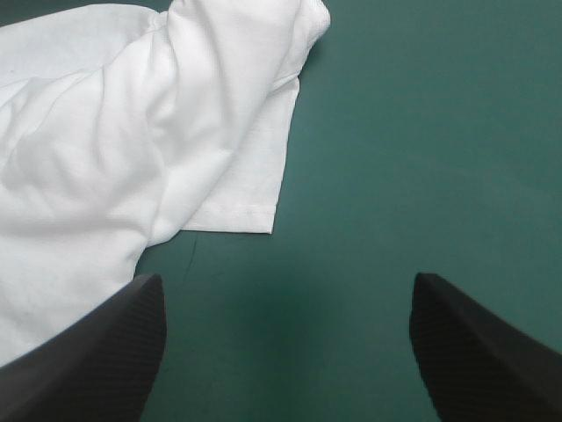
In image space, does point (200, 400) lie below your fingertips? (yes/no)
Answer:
Yes.
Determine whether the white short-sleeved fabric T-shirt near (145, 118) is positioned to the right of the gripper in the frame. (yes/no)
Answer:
No.
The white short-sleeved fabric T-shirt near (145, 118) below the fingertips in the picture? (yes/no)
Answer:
No.
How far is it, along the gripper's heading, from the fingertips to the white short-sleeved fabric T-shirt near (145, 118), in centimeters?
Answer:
That'd be 16.9cm.
